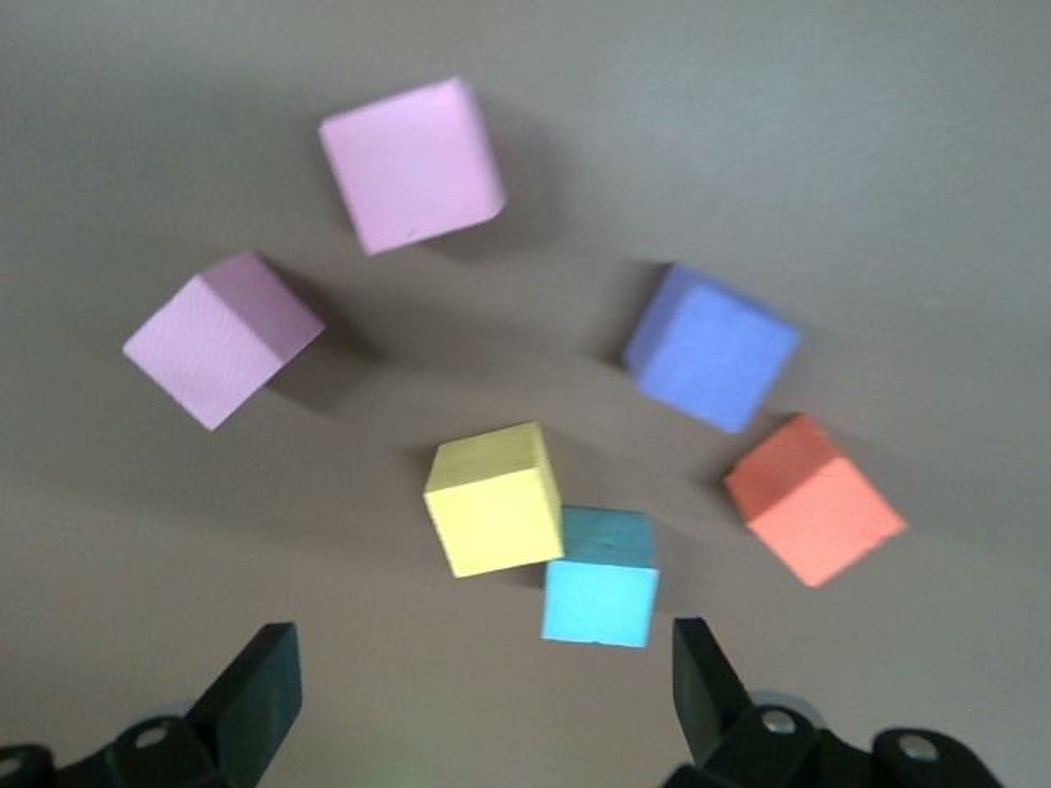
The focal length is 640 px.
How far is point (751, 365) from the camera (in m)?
0.314
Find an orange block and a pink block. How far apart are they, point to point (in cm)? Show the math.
Orange block: pixel (805, 499), depth ≈ 33.8 cm
Pink block: pixel (411, 156), depth ≈ 28.1 cm
Gap in the image plane ≈ 25.7 cm
Depth gap = 33.8 − 28.1 = 5.7 cm
Straight-line distance = √(gap in the image plane² + depth gap²) = √(25.7² + 5.7²) = 26.3 cm
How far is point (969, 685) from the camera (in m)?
0.453
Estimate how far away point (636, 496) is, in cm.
40.9
